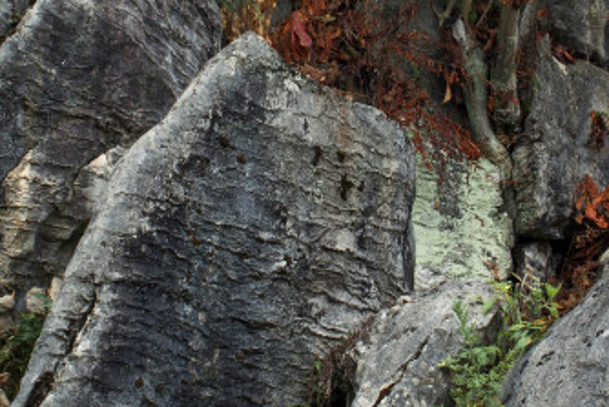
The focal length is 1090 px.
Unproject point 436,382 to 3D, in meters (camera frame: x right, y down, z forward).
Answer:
(0.59, 0.80, 4.85)

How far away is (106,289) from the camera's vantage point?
4871 mm

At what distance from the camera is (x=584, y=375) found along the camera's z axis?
433 centimetres

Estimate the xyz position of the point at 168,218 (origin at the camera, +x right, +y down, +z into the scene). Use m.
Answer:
(-0.63, 0.07, 5.04)

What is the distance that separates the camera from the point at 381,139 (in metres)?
5.73

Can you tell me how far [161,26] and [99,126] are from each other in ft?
2.37

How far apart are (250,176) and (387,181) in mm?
799

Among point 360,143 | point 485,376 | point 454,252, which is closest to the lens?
point 485,376

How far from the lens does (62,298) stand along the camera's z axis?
16.1 feet

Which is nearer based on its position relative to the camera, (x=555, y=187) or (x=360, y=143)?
(x=360, y=143)

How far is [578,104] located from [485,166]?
110 cm

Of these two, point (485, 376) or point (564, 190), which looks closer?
point (485, 376)

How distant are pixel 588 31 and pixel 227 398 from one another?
553 cm

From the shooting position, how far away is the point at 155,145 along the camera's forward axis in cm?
512

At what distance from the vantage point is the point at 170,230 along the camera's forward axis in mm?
5029

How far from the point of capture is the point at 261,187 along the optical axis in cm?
531

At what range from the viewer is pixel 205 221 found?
5128 mm

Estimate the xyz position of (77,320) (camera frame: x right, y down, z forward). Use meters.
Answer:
(-1.02, 0.52, 4.85)

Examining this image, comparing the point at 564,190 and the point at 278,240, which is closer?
the point at 278,240

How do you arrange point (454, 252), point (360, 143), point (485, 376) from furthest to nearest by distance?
1. point (454, 252)
2. point (360, 143)
3. point (485, 376)

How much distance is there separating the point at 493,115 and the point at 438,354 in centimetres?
405

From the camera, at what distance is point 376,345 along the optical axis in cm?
513

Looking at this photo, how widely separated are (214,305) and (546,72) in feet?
15.3
